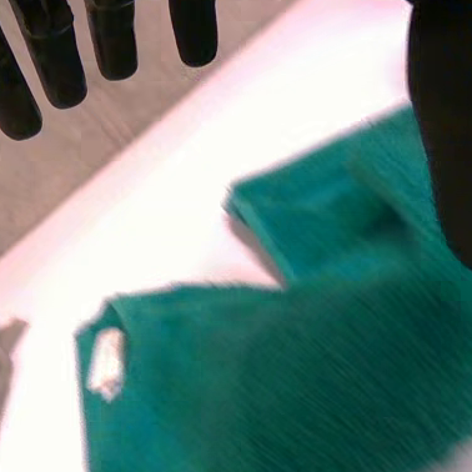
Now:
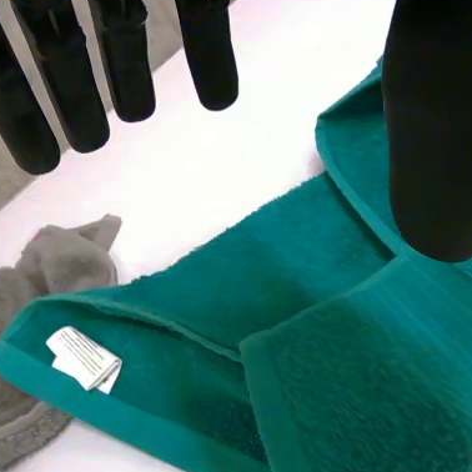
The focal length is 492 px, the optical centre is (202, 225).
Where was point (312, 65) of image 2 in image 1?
[202, 176]
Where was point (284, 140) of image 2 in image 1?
[164, 247]
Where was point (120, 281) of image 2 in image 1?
[11, 383]
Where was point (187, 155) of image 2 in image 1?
[93, 259]
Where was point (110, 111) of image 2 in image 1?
[48, 215]
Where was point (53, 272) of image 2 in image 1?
out of view
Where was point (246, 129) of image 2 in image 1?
[141, 235]
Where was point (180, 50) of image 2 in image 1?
[114, 158]
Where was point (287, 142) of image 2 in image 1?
[167, 249]
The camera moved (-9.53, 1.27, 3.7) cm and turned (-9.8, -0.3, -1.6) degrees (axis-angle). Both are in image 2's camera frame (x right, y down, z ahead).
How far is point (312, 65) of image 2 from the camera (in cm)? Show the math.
Same point in image 1: (202, 176)
Lens distortion: small
Corrected for the turn = (202, 176) rotated by (9.8, 0.3, 1.6) degrees = (207, 89)
Parallax in x = 207 − 312 = -105 px
Pixels from centre = 207 − 202 = 5 px
Depth = (focal length × move right − pixels from centre × move ahead) / parallax = (492 × (-9.53) − 5 × 3.7) / (-105) = (-4688.76 − 18.5) / (-105) = -4707.26 / (-105) = 44.8 cm
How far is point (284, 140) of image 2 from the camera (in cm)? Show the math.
Same point in image 1: (164, 247)
Lens distortion: small
Corrected for the turn = (164, 247) rotated by (9.8, 0.3, 1.6) degrees = (167, 161)
Parallax in x = 167 − 284 = -117 px
Pixels from centre = 167 − 202 = -35 px
Depth = (focal length × move right − pixels from centre × move ahead) / parallax = (492 × (-9.53) − (-35) × 3.7) / (-117) = (-4688.76 − (-129.5)) / (-117) = -4559.26 / (-117) = 39.0 cm
